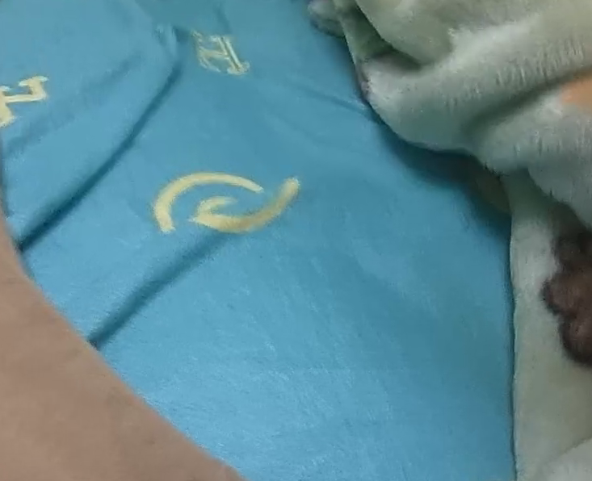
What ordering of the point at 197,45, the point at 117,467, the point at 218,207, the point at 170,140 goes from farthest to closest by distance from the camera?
the point at 197,45 > the point at 170,140 > the point at 218,207 > the point at 117,467

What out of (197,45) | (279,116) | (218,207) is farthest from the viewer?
(197,45)

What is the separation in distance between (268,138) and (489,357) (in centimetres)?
15.8

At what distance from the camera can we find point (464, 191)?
12.98 inches

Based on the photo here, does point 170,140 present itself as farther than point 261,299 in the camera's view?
Yes

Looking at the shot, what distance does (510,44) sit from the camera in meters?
0.262

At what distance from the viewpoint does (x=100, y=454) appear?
0.148m

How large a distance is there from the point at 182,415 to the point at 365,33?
31.4 centimetres

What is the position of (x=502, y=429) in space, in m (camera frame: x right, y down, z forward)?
(0.078, 0.067, 0.206)

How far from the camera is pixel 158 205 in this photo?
24.0 cm

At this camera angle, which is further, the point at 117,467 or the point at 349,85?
the point at 349,85

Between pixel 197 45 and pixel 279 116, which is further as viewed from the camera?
pixel 197 45

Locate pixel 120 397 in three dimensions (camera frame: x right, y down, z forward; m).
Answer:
(-0.051, 0.045, 0.166)

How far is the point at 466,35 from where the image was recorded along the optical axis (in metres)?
0.297

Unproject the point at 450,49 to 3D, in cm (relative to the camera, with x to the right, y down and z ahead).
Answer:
(8.4, -10.7, 31.3)

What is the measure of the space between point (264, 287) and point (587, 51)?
0.579 feet

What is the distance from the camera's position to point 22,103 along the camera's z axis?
0.913 feet

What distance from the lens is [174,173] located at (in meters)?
0.260

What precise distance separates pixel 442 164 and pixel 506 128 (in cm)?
6.7

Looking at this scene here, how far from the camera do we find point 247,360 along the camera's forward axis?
0.195m

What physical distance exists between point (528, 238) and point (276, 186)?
0.416ft

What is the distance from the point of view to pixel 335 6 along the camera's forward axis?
444 mm

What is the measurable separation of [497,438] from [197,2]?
1.356 ft
